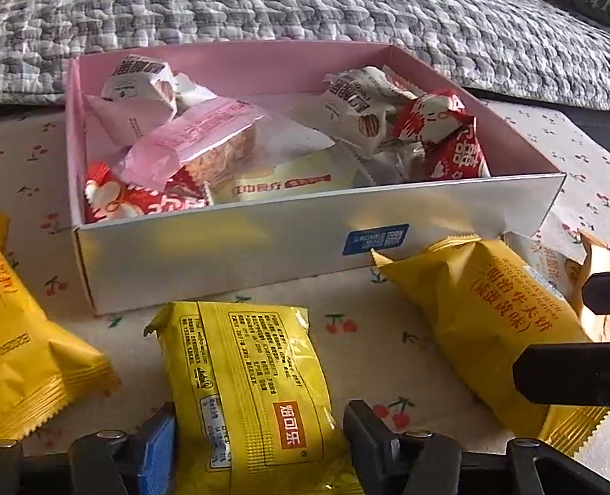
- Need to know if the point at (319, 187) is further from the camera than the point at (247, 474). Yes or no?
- Yes
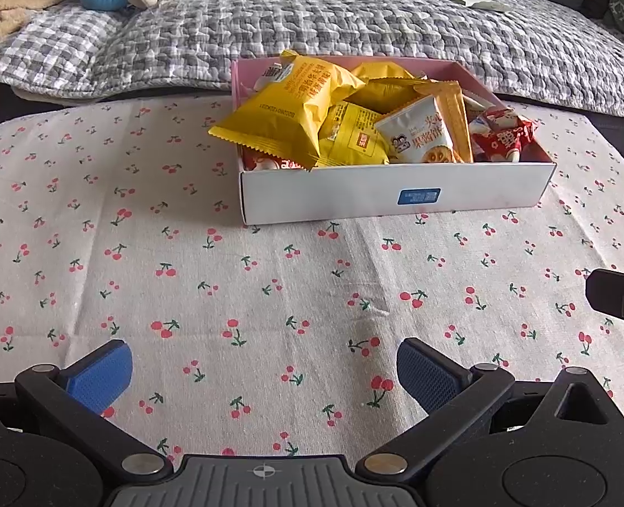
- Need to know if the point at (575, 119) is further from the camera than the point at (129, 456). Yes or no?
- Yes
